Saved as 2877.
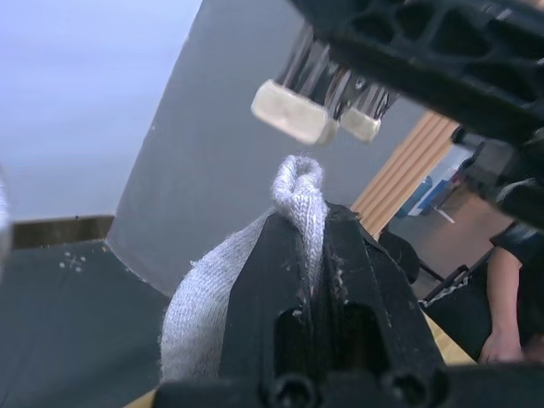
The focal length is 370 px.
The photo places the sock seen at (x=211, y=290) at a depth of 87 mm.
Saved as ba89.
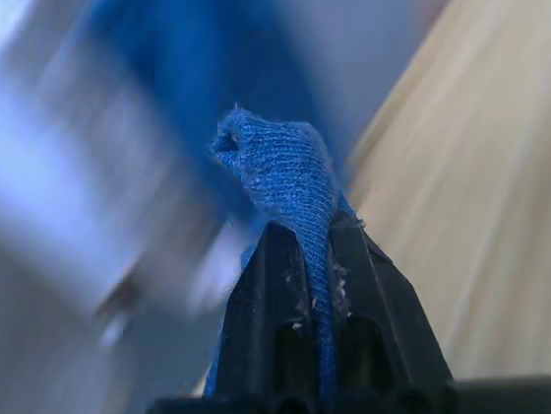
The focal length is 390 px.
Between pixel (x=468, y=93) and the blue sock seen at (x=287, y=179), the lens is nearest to the blue sock seen at (x=287, y=179).
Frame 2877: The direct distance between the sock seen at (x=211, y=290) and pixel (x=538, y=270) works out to 1034 mm.
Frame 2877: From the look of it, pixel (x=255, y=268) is 71 mm from the camera.
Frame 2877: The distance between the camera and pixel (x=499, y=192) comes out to 78 mm.
